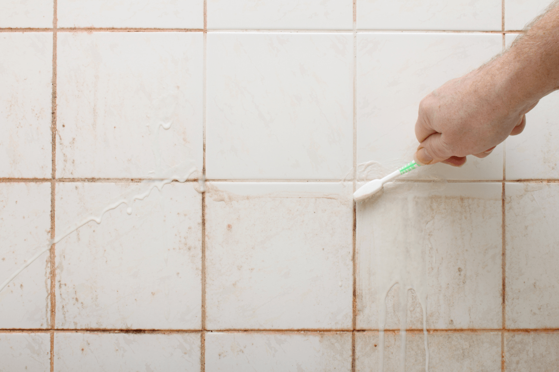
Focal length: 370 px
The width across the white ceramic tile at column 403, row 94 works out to 15 cm.
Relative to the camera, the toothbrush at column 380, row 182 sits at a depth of 38 cm.
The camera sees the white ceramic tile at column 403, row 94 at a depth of 39 cm.
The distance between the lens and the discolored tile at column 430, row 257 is 38 cm.
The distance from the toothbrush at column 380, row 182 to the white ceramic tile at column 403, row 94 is 10 cm.
